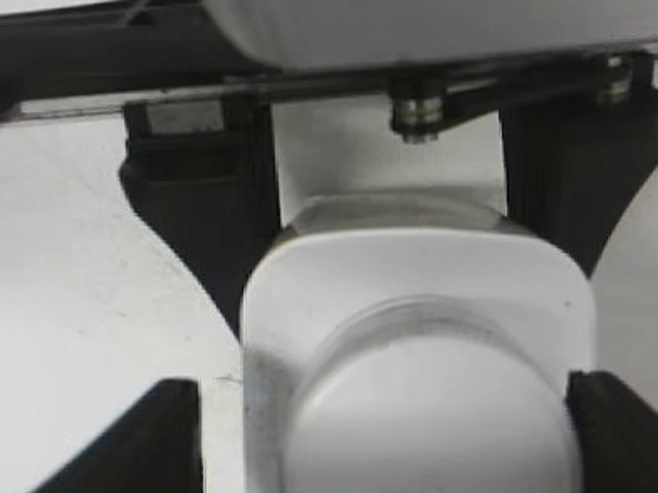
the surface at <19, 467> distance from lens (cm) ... 23.5
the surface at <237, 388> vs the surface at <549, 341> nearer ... surface at <549, 341>
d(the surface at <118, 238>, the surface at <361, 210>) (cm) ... 8.6
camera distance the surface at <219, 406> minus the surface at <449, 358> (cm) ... 12.9
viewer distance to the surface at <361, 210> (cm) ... 16.9
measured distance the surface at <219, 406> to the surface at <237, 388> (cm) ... 0.7
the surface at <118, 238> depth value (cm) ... 22.8
